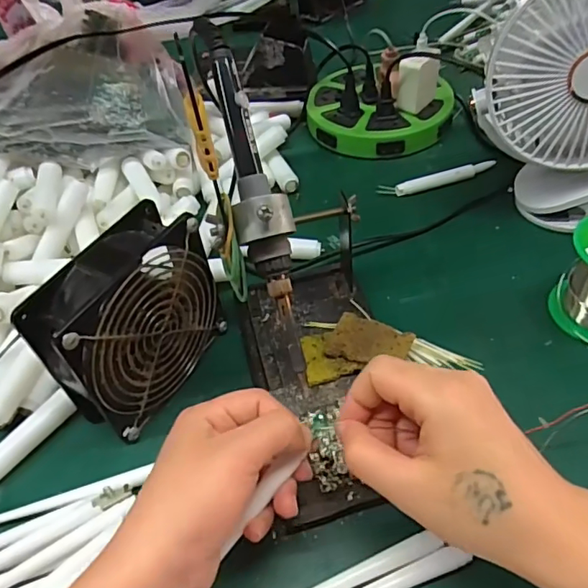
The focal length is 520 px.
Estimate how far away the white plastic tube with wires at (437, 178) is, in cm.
51.8
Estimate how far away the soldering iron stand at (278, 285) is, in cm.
31.2
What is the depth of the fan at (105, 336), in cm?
35.5
